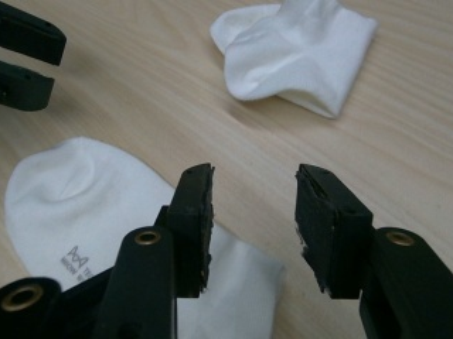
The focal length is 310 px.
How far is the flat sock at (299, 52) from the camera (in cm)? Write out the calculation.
Actual size ≈ 10.0 cm
Edge pixels: (212, 34), (361, 65)
Size in pixels = √((361 − 212)² + (65 − 34)²) = 152 px
Distance = focal length × actual size ÷ size in pixels = 310 × 10.0 ÷ 152 = 20.4 cm
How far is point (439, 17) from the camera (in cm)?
21.3
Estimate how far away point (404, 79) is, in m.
0.191
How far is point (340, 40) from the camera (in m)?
0.193
